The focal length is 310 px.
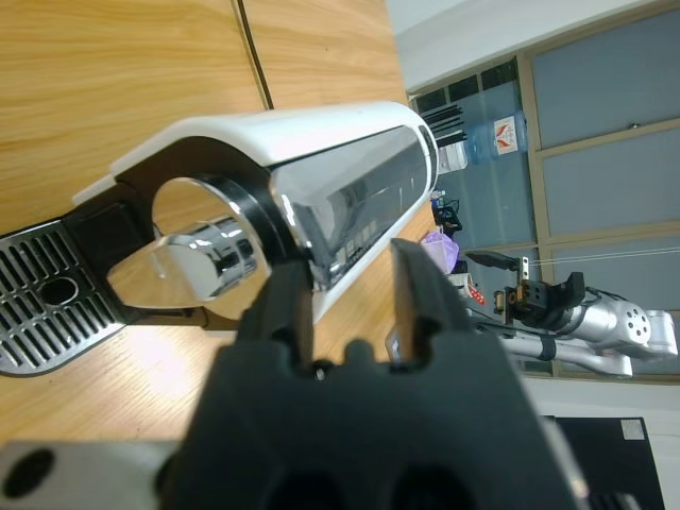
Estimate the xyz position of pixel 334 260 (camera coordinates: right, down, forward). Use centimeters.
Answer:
(-0.5, -0.6, 12.7)

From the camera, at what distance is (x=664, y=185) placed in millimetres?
2212

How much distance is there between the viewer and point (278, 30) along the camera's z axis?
1.429 feet

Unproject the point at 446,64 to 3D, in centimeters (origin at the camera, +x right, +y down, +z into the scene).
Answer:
(70.6, -149.7, 222.8)

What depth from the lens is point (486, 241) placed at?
9.459ft

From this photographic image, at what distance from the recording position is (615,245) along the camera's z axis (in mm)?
2507

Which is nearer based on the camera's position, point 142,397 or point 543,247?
point 142,397

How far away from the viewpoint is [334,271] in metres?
0.127

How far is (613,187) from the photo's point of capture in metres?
2.347

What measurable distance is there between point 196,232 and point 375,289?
527 mm

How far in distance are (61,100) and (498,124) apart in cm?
269.7

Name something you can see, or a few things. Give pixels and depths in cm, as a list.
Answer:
- chrome spout [203,259]: 11.3 cm

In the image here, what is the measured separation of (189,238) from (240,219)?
0.019 m

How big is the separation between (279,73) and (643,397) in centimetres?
358.7

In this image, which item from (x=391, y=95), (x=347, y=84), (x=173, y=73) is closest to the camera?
(x=173, y=73)

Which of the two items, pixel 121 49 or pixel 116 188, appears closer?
pixel 116 188

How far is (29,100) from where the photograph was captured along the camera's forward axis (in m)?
0.209

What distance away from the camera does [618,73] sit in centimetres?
205.9
